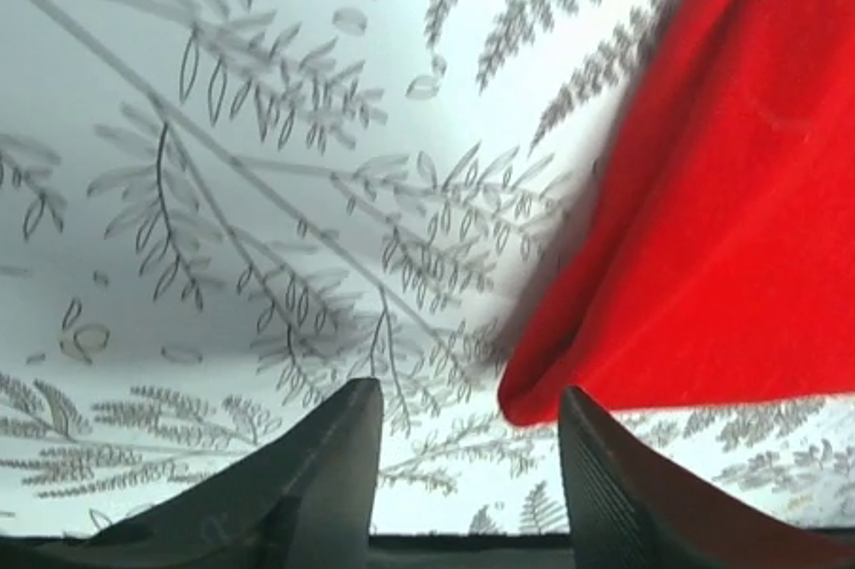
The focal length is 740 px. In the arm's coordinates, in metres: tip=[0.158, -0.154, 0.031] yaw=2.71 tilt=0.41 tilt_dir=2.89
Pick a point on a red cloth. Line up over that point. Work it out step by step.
Red cloth: at (844, 206)
Going straight down, the gripper lands at: (427, 328)
Error right in the image ≈ 0.096 m
Error up in the image ≈ 0.016 m
Image right, in the arm's axes = (cos(yaw), sin(yaw)) = (cos(2.71), sin(2.71)) = (-0.908, 0.418)
Image up, in the arm's axes = (-sin(yaw), cos(yaw)) = (-0.418, -0.908)
Move = error right × image right + error up × image up = 0.096 × (-0.908, 0.418) + 0.016 × (-0.418, -0.908) = (-0.094, 0.026) m
New position = tip + move = (0.158, -0.154) + (-0.094, 0.026) = (0.064, -0.128) m
Distance to move = √((-0.094)² + 0.026²) = 0.098 m
Lined up to begin with (within 0.02 m)? 0.098 ≥ 0.02, so no
